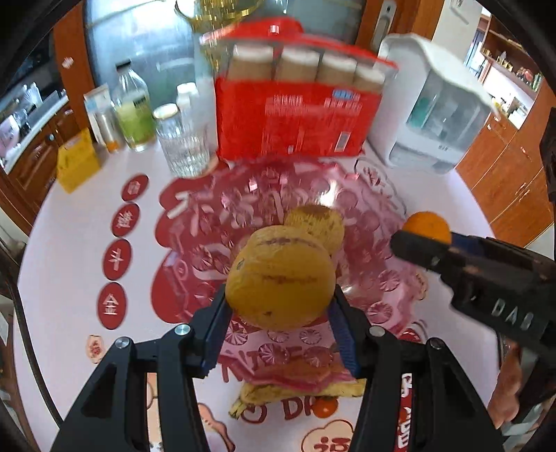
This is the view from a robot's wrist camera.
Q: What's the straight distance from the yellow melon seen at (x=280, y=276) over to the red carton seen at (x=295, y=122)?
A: approx 0.288 m
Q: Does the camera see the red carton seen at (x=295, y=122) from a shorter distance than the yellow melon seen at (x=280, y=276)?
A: no
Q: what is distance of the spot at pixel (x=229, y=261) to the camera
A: Estimated at 0.241 m.
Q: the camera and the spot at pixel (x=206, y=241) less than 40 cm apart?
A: yes
